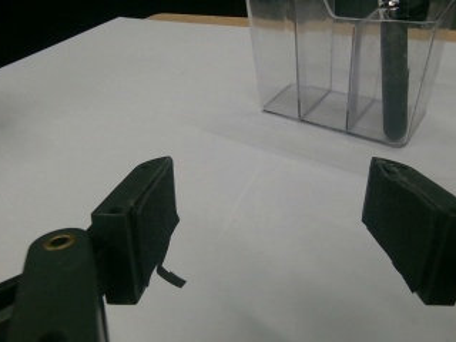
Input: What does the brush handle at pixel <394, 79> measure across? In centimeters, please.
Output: 1.4 cm
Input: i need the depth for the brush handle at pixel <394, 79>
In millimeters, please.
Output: 190 mm
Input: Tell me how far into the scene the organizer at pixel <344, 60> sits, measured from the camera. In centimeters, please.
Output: 20.3 cm
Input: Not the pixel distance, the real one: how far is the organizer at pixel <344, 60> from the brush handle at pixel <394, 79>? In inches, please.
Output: 1.3 in
